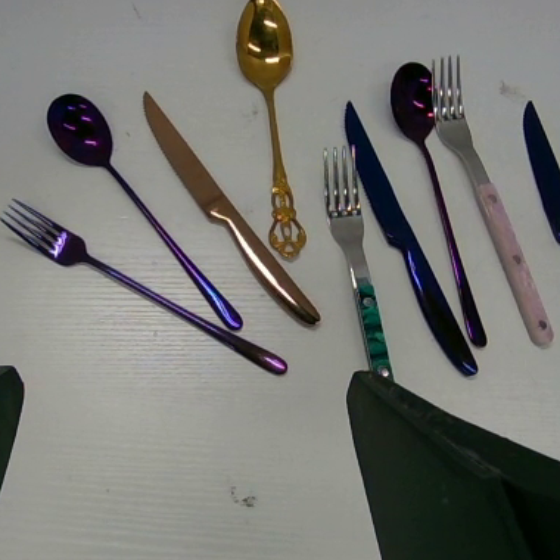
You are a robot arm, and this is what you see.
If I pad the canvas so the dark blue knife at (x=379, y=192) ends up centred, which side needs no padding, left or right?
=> Left
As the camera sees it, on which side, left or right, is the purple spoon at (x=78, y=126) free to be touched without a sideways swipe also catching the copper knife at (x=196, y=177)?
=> Left
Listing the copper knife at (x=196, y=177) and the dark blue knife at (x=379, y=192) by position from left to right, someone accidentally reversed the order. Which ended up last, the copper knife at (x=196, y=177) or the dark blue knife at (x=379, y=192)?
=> The copper knife
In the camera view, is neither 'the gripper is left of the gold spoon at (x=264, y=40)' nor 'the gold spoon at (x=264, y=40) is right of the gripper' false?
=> Yes
